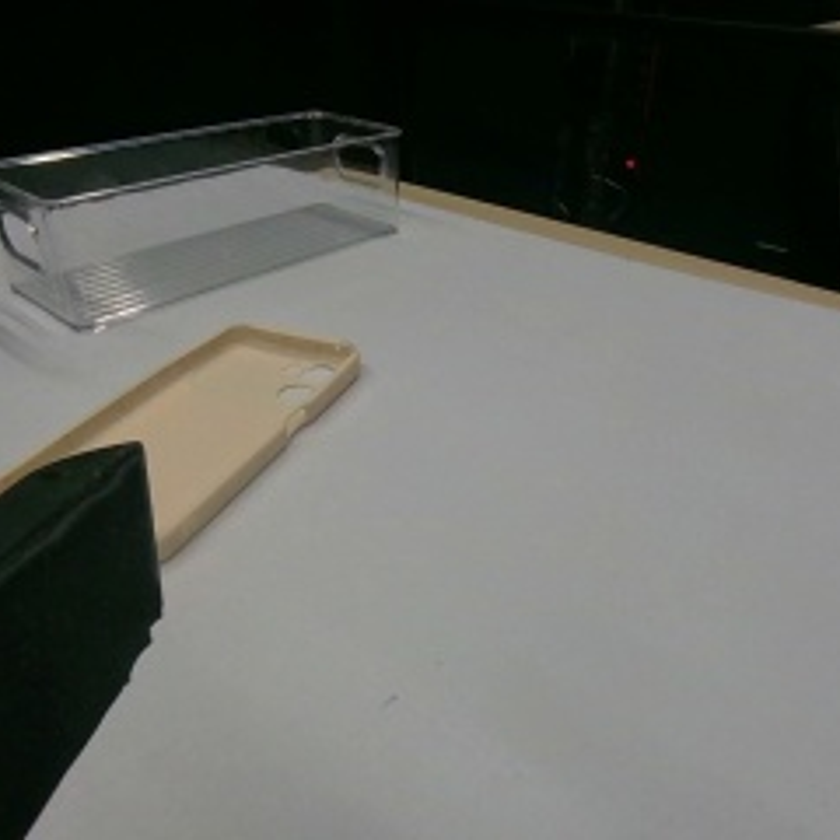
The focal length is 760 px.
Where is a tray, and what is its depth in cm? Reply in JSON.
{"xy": [141, 218], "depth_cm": 41.5}
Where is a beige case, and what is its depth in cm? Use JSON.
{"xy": [218, 411], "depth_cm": 34.7}
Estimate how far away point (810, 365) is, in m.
0.399
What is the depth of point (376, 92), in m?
1.504
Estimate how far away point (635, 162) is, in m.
2.057
